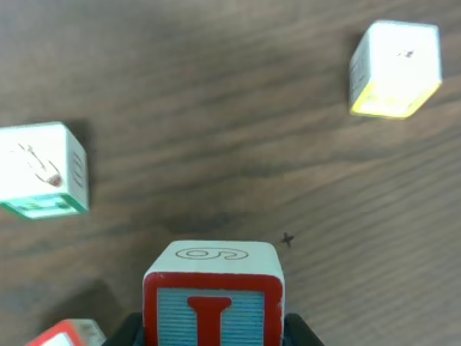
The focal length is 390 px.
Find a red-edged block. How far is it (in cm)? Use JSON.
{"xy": [213, 281], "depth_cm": 8.1}
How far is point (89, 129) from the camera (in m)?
0.191
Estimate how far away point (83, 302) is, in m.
0.167
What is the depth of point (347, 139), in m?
0.193
